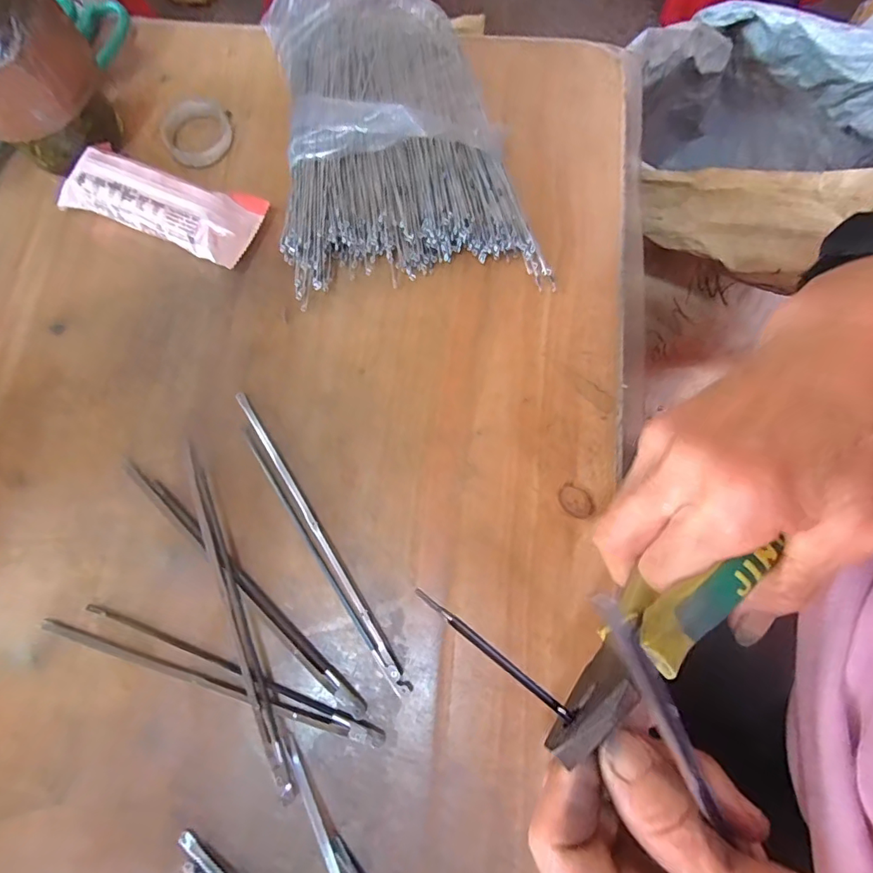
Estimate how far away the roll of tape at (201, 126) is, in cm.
33.0
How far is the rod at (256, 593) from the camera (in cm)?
25.5
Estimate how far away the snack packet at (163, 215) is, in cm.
30.6
